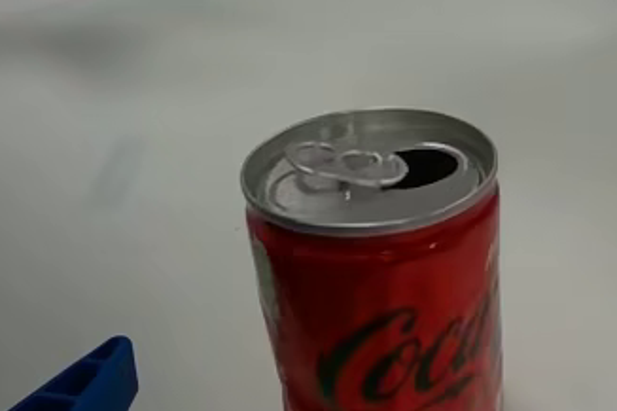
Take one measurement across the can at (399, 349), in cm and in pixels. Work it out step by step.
True size ≈ 5.0 cm
Edge pixels: (274, 357), (501, 343)
Size in the image = √((501 − 274)² + (357 − 343)²) = 227 px
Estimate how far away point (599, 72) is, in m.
0.47
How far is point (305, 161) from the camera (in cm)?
15.4
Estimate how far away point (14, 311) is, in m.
0.28
